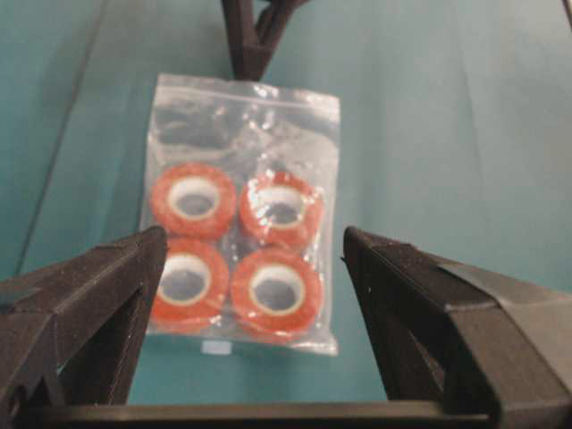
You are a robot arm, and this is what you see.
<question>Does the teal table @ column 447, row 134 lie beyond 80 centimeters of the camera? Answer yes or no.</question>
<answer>No</answer>
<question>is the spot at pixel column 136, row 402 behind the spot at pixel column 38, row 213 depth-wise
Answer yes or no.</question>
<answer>No</answer>
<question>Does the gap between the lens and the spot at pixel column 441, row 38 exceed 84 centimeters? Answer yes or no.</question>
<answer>No</answer>
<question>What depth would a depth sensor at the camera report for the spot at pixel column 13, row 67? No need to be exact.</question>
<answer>The depth of the spot at pixel column 13, row 67 is 45 centimeters.</answer>
